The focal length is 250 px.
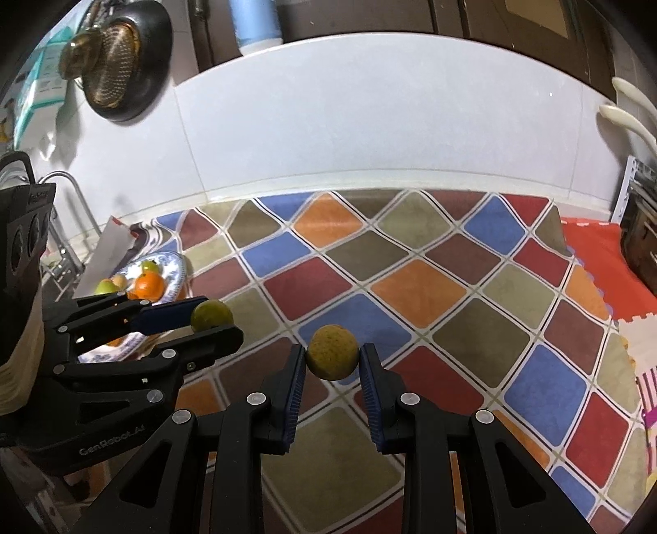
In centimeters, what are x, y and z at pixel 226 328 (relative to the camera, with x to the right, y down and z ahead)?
(-5.7, 2.5, 12.7)

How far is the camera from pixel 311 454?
0.431ft

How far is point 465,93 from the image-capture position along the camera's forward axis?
0.673ft

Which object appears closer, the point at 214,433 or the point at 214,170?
the point at 214,433

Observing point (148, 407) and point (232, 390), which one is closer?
point (148, 407)

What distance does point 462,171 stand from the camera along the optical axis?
0.911ft

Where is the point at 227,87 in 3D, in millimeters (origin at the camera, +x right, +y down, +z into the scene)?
(-135, -251, 233)

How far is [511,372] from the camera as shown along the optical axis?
5.76 inches

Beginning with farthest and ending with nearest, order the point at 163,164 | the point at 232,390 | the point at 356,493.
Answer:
1. the point at 163,164
2. the point at 232,390
3. the point at 356,493

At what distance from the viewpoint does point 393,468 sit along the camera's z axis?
118 mm

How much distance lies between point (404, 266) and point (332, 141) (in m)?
0.179

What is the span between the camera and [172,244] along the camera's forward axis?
361mm

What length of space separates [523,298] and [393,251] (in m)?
0.148

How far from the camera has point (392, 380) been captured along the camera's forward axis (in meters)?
0.089

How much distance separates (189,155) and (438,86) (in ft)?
1.167

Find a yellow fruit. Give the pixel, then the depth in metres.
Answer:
[332, 357], 0.109 metres

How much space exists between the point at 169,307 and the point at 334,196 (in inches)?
8.96

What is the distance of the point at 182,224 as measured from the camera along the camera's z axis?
14.01 inches
